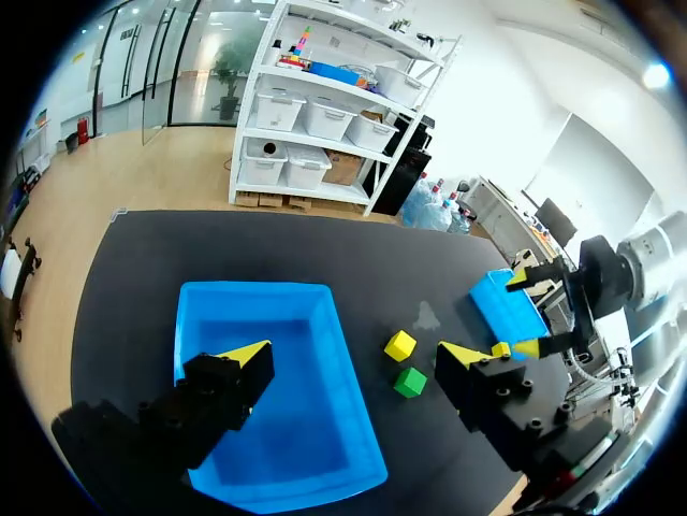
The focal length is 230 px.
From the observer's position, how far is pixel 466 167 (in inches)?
93.45

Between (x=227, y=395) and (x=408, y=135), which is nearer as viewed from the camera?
(x=227, y=395)

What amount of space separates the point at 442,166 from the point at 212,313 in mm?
2682

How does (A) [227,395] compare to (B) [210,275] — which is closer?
(A) [227,395]

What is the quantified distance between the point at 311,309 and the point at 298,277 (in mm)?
78

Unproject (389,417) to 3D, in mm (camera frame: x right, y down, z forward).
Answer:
(46, 203, 244)

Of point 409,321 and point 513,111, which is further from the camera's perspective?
point 513,111

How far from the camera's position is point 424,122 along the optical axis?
5.026 feet

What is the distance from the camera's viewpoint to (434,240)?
597 millimetres

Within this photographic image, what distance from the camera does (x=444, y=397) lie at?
291mm

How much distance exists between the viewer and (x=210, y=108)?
1.899 meters

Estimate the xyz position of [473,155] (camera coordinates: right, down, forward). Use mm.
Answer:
(1469, -1313, 2259)

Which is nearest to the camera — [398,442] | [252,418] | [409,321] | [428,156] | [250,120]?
[252,418]

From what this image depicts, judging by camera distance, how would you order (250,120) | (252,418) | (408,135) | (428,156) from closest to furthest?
1. (252,418)
2. (250,120)
3. (408,135)
4. (428,156)

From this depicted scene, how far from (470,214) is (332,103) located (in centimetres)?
153.6

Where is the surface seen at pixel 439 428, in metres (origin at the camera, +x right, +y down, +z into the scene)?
(0.127, 0.245, 0.250)

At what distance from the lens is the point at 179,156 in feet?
4.808

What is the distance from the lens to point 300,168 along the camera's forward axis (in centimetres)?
140.1

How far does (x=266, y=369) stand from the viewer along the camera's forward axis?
0.097 meters

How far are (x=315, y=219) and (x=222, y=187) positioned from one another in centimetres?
143.4

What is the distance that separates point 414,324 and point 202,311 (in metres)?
0.325

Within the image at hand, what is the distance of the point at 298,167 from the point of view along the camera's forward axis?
54.69 inches

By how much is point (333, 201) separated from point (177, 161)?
1522 mm
